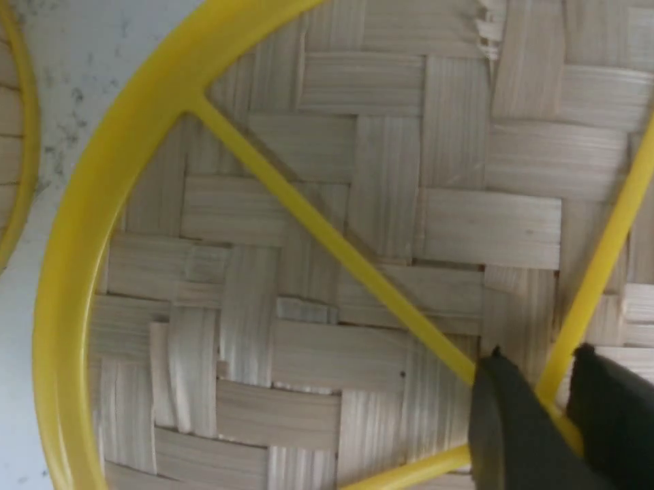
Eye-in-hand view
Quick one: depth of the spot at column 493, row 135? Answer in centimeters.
14.0 cm
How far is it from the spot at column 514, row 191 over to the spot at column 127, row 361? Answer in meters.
0.100 m
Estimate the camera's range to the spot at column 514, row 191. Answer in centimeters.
14.0 cm
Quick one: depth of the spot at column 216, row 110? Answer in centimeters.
14.5 cm
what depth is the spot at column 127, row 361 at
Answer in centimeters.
15.1 cm
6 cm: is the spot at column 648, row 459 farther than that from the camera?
yes
